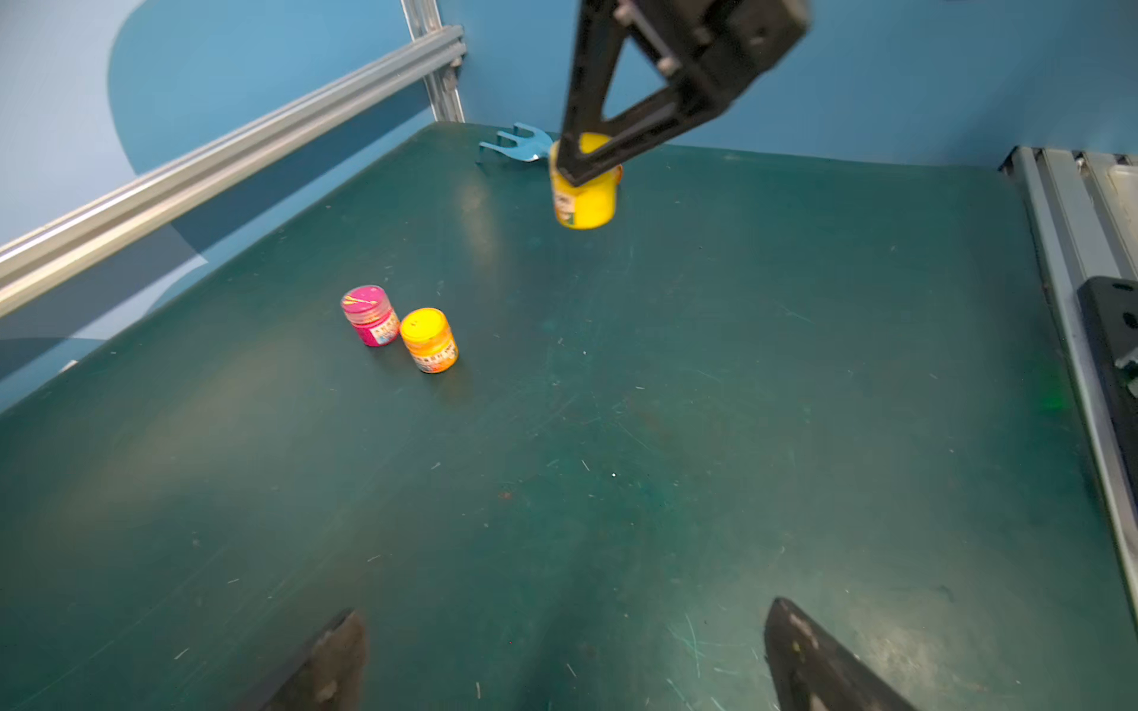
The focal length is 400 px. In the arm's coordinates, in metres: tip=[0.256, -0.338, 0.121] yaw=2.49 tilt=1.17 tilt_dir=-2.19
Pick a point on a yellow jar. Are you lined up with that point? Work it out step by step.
Yellow jar: pixel (584, 202)
Where the gripper would land if lowered vertically: (584, 675)
Offset right in the image ≈ 0.013 m
Offset up in the image ≈ 0.176 m
Image right, in the arm's axes = (cos(yaw), sin(yaw)) = (cos(2.49), sin(2.49)) = (-0.795, 0.606)
Image up, in the arm's axes = (-sin(yaw), cos(yaw)) = (-0.606, -0.795)
Move = offset right × image right + offset up × image up = 0.013 × (-0.795, 0.606) + 0.176 × (-0.606, -0.795) = (-0.117, -0.132) m
Target = tip + move = (0.256, -0.338) + (-0.117, -0.132) = (0.139, -0.470) m
Distance to move = √((-0.117)² + (-0.132)²) = 0.176 m
Lined up (within 0.02 m)? 0.176 ≥ 0.02, so no
